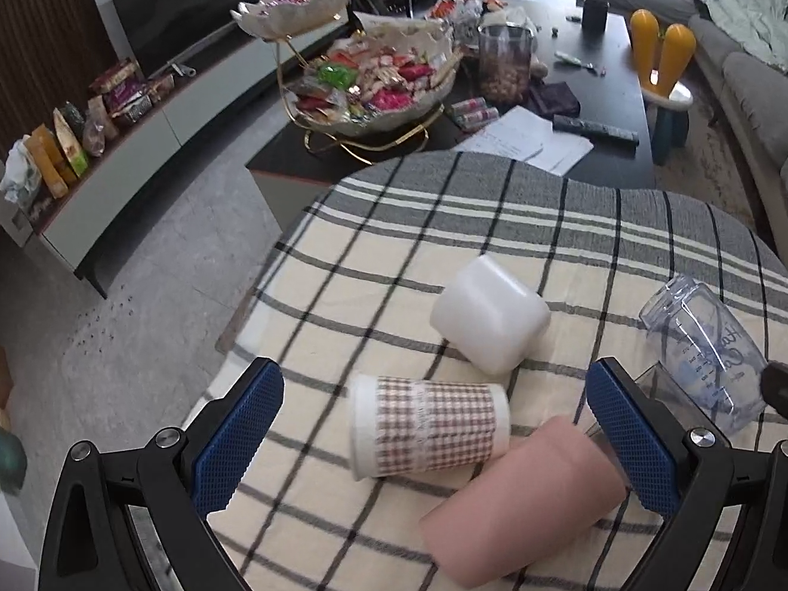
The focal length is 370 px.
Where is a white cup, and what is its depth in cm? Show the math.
Location: (486, 313)
Edge pixels: (449, 285), (530, 349)
Size in the image = √((530 − 449)² + (349 − 285)²) = 103 px
Actual size ≈ 6.8 cm
Distance from the camera = focal length × actual size ÷ size in the image = 370 × 6.8 ÷ 103 = 24.4 cm
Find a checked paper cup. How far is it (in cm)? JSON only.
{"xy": [407, 426], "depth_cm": 18.8}
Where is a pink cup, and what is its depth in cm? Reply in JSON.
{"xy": [553, 486], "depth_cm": 15.6}
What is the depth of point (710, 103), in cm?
138.0
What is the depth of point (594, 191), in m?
0.36
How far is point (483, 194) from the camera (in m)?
0.37
